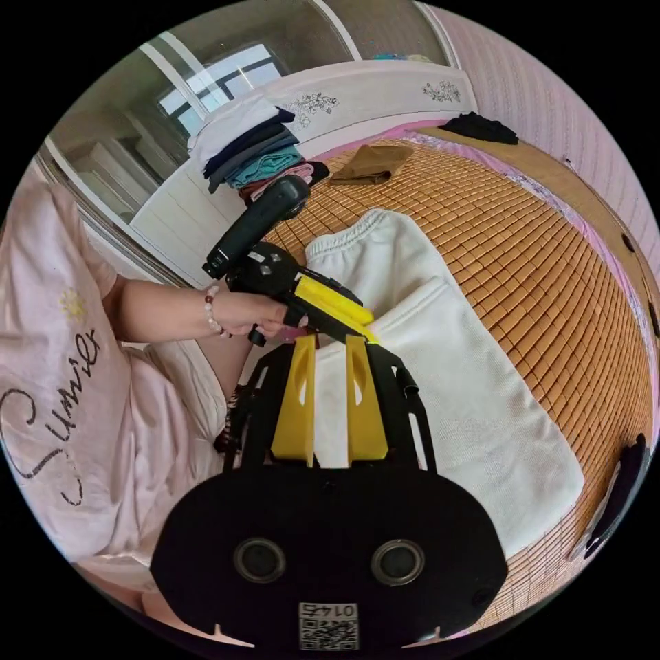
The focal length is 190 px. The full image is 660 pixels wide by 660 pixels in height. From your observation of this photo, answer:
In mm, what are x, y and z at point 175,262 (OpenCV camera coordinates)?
(-1247, -596, 1192)

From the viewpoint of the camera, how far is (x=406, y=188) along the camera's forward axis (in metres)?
0.48

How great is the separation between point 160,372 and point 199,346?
0.380 ft

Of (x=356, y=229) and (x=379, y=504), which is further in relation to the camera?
(x=356, y=229)

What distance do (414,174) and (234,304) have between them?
2.430ft

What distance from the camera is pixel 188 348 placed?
33.1 centimetres

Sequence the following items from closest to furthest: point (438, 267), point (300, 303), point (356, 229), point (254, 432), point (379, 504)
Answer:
point (379, 504)
point (254, 432)
point (300, 303)
point (438, 267)
point (356, 229)

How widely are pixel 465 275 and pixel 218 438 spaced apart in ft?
2.09

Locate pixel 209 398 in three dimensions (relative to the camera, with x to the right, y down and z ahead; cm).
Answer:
(-25.2, 12.7, 34.4)

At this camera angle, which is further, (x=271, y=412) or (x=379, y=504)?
(x=271, y=412)

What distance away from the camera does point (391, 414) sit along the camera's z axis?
0.232ft

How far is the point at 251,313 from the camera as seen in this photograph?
19.2 centimetres

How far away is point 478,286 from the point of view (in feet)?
1.02

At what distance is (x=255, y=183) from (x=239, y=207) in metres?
0.76

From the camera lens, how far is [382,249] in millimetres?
335

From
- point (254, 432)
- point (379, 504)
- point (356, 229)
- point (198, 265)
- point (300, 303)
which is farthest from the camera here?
point (198, 265)

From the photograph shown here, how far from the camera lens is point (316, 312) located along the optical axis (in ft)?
0.63

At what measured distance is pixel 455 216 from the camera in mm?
389

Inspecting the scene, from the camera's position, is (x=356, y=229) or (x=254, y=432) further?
(x=356, y=229)

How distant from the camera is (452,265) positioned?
346 mm

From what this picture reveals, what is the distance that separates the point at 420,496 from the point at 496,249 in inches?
20.46

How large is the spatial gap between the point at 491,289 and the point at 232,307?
0.44 m

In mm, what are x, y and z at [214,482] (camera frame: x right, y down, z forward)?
(-35, 44, 42)
